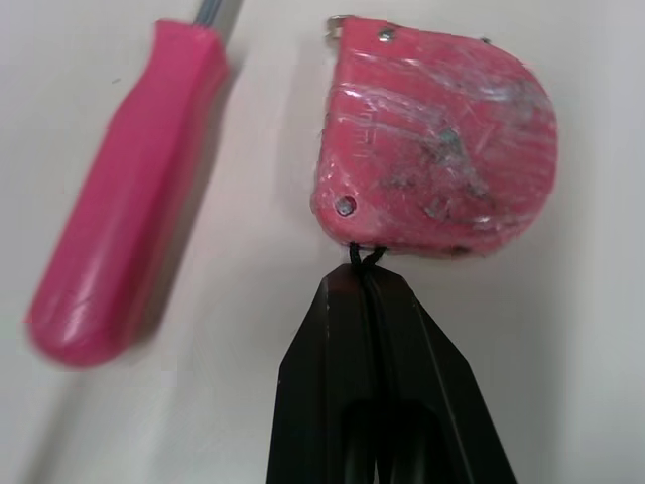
Q: Compute the depth of the point at (217, 186) in camera coordinates. Give it in centimetres.
A: 10.1 cm
Q: Estimate the camera's range to the point at (112, 256). Give it in centimetres.
A: 8.3 cm
Q: How far into the scene is the point at (38, 460), counting from the camera? Give it in centimetres.
A: 8.8 cm
Q: I want to know how far the point at (257, 38) is from the camera. Give it in centimetres.
A: 11.0 cm
Q: Report the point-to-point distance between the point at (424, 259) and the point at (217, 186). Give it in centimetres.
A: 5.6 cm
